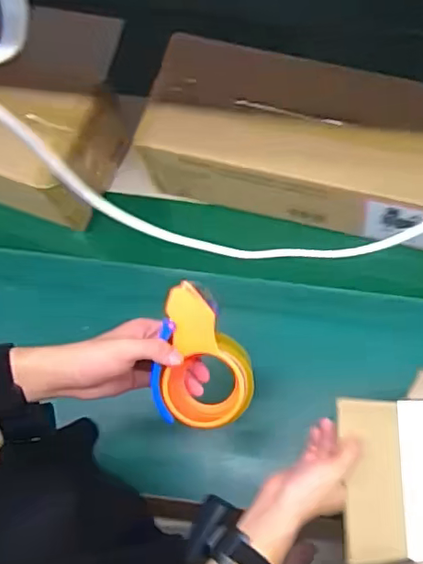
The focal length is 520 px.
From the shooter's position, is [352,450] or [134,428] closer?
[352,450]

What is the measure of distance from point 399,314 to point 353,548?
380mm

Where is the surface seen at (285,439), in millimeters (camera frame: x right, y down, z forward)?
(108, 230, 720)

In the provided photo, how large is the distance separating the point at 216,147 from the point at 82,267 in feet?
0.93

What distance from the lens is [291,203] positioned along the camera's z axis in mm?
807

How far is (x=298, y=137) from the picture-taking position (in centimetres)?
76.1

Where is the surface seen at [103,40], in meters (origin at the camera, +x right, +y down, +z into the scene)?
(-0.175, -0.415, 1.084)

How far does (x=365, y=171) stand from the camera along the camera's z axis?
0.73 meters

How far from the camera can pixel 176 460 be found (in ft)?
2.42

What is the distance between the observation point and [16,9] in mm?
335

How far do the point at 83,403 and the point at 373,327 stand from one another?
0.44 metres

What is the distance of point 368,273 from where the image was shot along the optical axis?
79.2 centimetres

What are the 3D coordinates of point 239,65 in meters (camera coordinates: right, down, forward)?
(0.052, -0.306, 0.838)

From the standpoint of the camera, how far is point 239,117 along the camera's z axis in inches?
31.40

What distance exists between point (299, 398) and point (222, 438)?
127 mm

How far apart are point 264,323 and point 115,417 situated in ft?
0.84

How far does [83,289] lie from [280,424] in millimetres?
380

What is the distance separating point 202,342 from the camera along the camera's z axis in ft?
1.71

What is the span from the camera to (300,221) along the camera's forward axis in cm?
84.8
